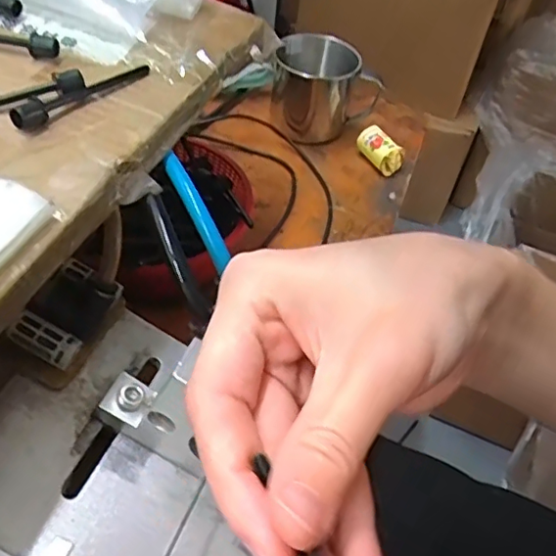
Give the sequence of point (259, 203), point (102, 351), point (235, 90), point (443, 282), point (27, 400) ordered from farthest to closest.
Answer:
1. point (235, 90)
2. point (259, 203)
3. point (102, 351)
4. point (27, 400)
5. point (443, 282)

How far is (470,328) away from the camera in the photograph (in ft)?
0.532

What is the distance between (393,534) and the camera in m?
0.466

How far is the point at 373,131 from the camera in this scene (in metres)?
0.486

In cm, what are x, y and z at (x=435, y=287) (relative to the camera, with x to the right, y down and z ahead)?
(4.4, 0.3, 16.1)

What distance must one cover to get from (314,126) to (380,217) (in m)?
0.111

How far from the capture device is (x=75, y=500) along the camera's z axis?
23.3cm

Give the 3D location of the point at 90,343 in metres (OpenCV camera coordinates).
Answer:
(-0.089, 0.031, 0.271)

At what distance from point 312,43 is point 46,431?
1.230 feet

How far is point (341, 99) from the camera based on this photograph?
501 millimetres

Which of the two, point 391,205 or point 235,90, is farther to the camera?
point 235,90

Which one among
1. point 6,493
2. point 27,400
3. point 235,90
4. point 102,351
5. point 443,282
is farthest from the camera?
point 235,90

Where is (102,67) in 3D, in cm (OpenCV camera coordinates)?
(-8.5, -10.2, 27.6)

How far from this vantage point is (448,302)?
0.159 m

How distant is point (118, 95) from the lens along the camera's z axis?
0.859 feet

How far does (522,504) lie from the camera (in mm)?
472

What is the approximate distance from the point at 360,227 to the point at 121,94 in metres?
0.230

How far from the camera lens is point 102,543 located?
0.228 m

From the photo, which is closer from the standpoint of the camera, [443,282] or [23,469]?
[443,282]

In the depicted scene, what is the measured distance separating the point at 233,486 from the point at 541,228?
43.32 inches

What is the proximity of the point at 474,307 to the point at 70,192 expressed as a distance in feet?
0.481

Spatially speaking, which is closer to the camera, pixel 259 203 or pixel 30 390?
pixel 30 390

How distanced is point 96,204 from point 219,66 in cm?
11.8
